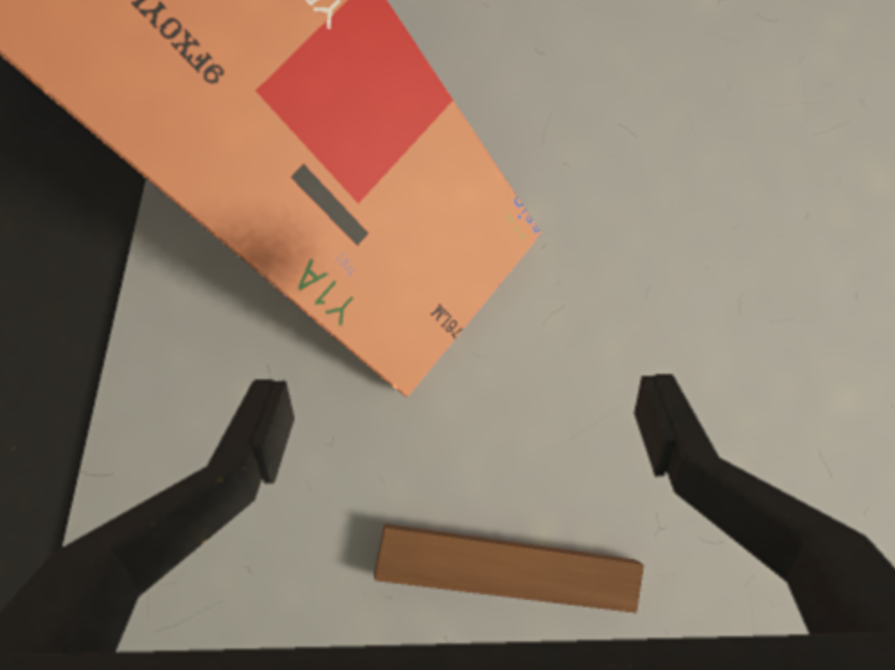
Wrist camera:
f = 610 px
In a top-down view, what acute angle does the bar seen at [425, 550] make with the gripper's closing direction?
around 12 deg
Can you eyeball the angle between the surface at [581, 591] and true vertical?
around 90 deg
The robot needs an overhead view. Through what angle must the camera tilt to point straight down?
around 10 deg
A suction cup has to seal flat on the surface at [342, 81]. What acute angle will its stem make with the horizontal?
around 56 deg
